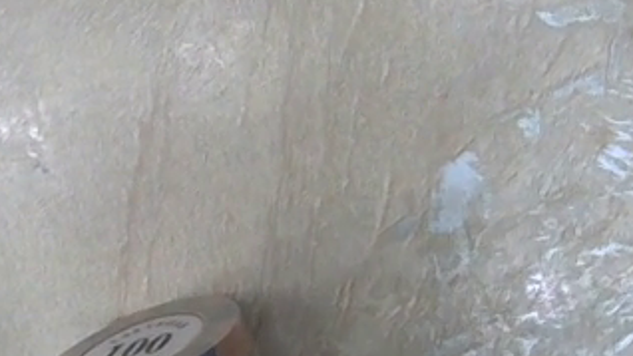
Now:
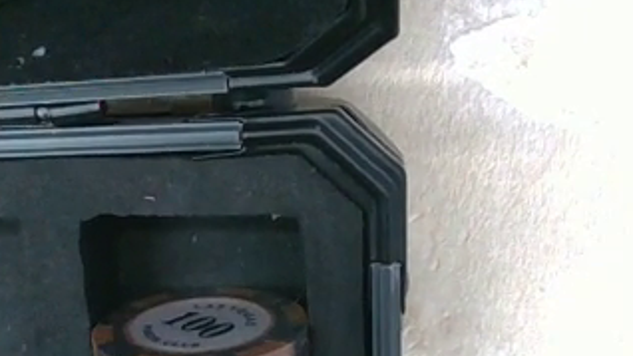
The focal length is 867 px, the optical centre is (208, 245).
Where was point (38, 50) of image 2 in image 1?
out of view
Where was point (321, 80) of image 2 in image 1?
out of view
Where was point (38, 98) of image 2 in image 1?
out of view
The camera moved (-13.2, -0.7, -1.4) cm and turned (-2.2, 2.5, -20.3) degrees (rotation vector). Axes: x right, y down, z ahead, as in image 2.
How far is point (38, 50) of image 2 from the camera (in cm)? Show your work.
Match in image 1: out of view, so can't triangulate
Depth by eye: about 14.8 cm
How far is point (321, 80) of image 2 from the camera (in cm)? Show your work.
Match in image 1: out of view, so can't triangulate
Depth by eye: about 14.1 cm
